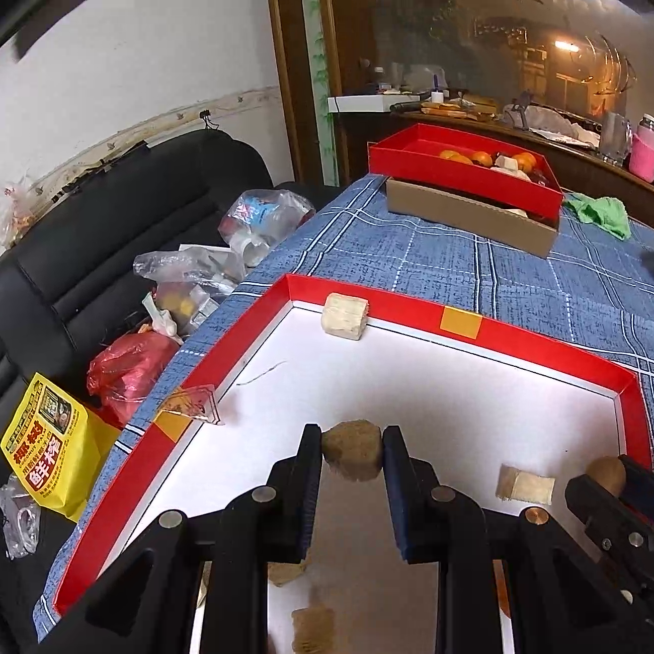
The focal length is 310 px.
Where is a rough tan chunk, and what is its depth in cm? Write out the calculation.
Pixel: (353, 443)
Endpoints: (352, 420), (352, 480)
Size in the image = 480 - 420 = 60 px
True size ~ 2.3 cm
Depth = focal length * true size / size in the image = 310 * 2.3 / 60 = 11.9 cm
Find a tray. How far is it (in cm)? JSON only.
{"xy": [406, 155], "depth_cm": 29.8}
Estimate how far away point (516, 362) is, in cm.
17.8
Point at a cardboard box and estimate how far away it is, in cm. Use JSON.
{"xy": [462, 212], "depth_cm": 29.5}
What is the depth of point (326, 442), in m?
0.115
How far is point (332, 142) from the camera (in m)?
1.057
